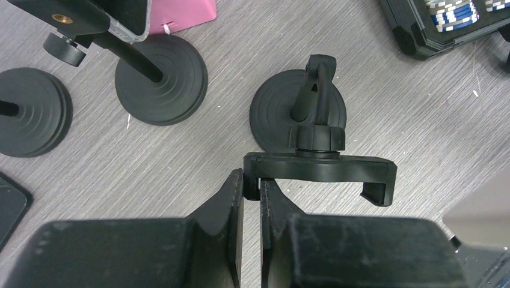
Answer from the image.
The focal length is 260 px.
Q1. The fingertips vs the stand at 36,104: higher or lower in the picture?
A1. lower

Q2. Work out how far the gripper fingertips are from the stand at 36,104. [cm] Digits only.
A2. 31.3

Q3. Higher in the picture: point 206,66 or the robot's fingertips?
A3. point 206,66

